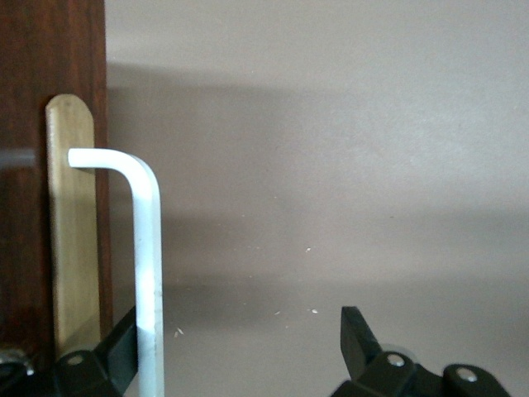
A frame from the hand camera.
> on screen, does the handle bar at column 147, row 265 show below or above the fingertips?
above
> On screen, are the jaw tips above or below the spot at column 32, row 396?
above
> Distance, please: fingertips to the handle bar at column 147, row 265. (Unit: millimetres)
66 mm
